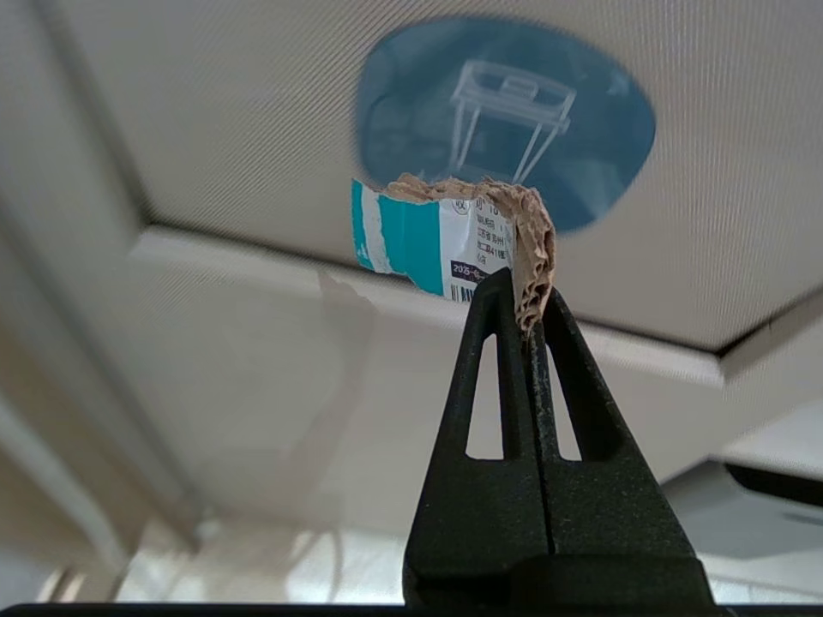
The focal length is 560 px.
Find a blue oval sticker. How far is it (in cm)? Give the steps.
Pixel: (596, 110)
Endpoints: (359, 76), (648, 155)
Size in pixels = √((648 - 359)² + (155 - 76)²) = 300 px
True size ≈ 10.0 cm
Depth = focal length · true size / size in pixels = 560 · 10.0 / 300 = 18.7 cm
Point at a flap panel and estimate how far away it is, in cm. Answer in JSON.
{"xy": [776, 129], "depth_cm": 17.8}
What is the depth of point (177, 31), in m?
0.17
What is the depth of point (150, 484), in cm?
48.9
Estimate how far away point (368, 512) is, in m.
0.58
